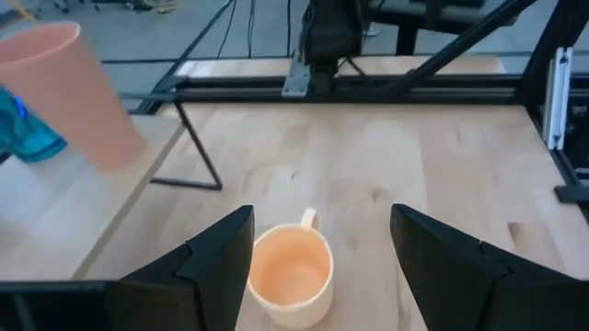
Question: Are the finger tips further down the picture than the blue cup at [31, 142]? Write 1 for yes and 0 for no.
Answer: 1

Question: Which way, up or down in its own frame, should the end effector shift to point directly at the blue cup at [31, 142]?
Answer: down

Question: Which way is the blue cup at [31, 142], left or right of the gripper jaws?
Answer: left

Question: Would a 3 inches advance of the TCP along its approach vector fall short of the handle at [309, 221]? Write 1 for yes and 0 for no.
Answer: 1

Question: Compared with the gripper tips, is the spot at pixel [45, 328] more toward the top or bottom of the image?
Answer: bottom

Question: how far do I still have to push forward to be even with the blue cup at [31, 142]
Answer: 9.0 inches

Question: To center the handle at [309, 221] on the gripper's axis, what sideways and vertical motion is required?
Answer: right 0.1 inches; down 4.4 inches

